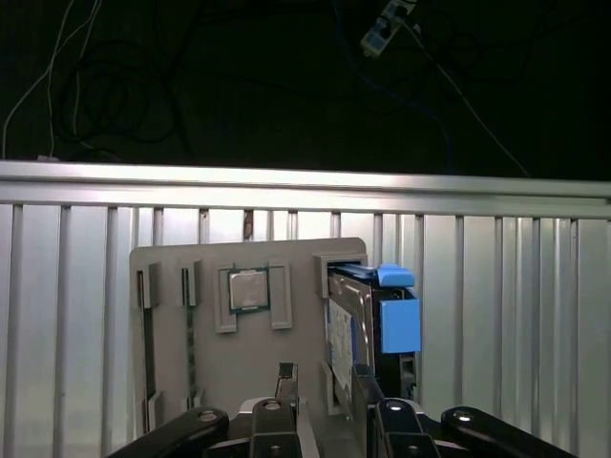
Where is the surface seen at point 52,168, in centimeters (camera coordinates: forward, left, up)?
(32.9, 22.2, 5.8)

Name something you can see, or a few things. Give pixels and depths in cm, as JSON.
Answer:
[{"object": "slatted table", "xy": [516, 287], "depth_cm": 36.5}, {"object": "grey tray", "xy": [177, 363], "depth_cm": 32.5}, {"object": "disk", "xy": [348, 329], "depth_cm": 23.8}, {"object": "processor chip", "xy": [246, 289], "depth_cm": 32.3}]

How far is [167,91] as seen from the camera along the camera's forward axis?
1171mm

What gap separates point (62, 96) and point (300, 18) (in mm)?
781

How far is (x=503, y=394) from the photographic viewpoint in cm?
36.0

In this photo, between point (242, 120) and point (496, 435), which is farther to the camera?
point (242, 120)

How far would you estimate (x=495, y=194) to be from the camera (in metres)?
0.364

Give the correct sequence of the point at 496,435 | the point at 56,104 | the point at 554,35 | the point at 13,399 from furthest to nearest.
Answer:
the point at 554,35, the point at 56,104, the point at 13,399, the point at 496,435

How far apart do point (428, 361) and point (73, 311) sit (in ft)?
1.062

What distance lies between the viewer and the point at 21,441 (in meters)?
0.321

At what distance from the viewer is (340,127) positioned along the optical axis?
48.19 inches

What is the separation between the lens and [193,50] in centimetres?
117.9

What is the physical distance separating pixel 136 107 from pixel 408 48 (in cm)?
89.9

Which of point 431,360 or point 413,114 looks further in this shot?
point 413,114

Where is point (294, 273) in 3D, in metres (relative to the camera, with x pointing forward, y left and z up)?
(0.333, 0.010, -0.034)

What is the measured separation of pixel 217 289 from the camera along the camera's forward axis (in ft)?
1.051

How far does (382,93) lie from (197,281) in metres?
1.109

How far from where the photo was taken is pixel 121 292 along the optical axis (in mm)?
331
